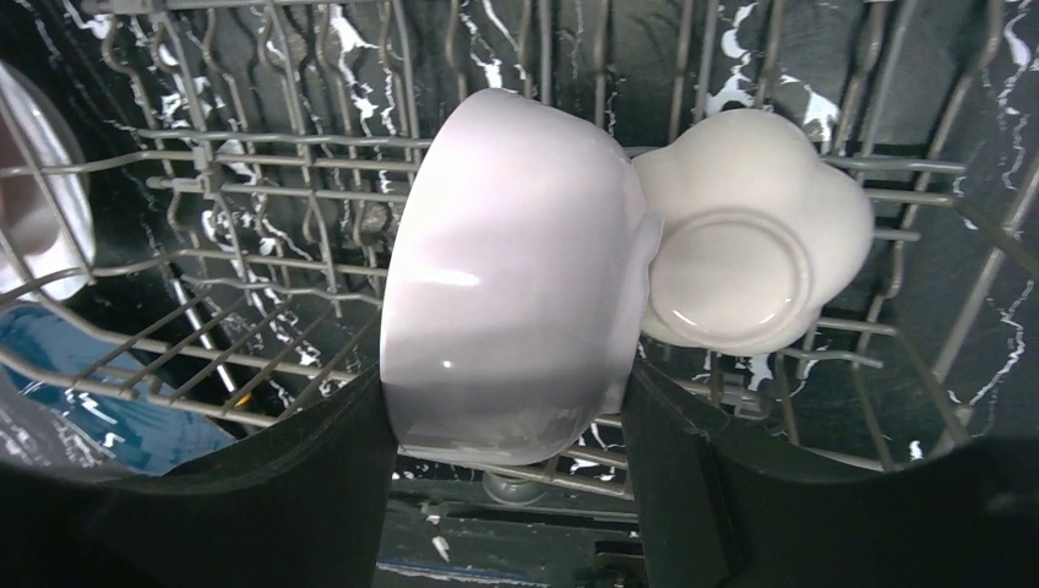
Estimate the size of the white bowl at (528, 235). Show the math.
Physical size ≈ 8.5 cm
Opposite edges: (478, 461), (556, 110)
Apparent size = √((556 - 478)² + (461 - 110)²) = 360 px
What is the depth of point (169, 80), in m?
0.264
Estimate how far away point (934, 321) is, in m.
0.215
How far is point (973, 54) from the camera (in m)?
0.169
